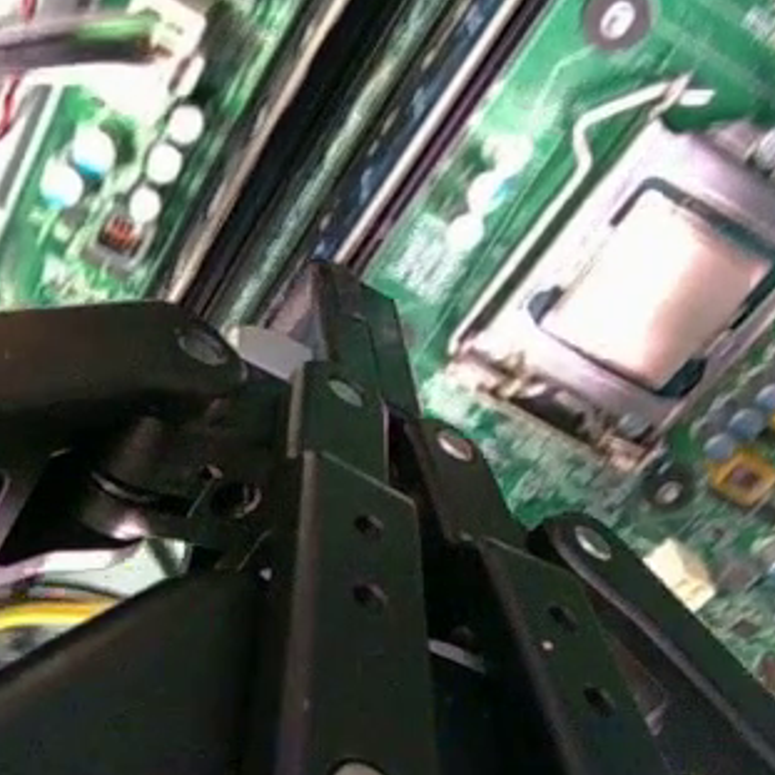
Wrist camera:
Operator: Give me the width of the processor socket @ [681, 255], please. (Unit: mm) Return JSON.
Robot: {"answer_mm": 56}
